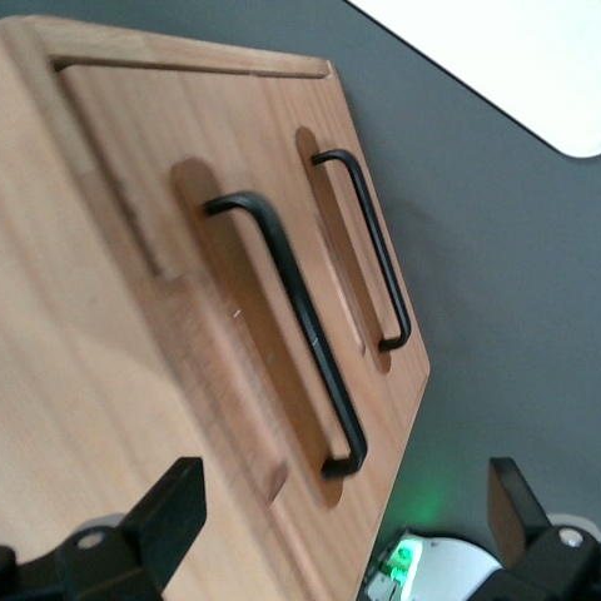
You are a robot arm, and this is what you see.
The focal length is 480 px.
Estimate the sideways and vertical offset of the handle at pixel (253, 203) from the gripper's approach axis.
Left: 4.5 cm, up: 8.9 cm
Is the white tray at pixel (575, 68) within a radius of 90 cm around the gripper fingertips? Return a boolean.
True
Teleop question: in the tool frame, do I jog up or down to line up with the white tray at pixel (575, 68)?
Up
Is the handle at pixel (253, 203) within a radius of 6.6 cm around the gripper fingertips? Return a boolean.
False
